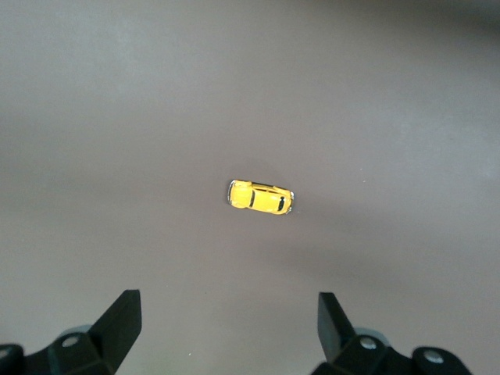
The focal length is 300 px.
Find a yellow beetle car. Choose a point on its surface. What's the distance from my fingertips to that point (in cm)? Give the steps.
Where the fingertips would meet: pixel (231, 298), depth ≈ 16.4 cm
Yellow beetle car: pixel (245, 194), depth ≈ 50.9 cm
Ahead = object depth - fingertip depth = 50.9 - 16.4 = 34.5 cm
Right of the fingertips ≈ 0.0 cm
Down from the fingertips ≈ -4.9 cm
Straight-line distance = √(ahead² + right² + down²) = √(34.5² + 0.0² + (-4.9)²) = 34.8 cm
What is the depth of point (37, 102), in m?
0.496
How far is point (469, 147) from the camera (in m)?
0.530
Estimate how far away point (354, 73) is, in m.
0.498
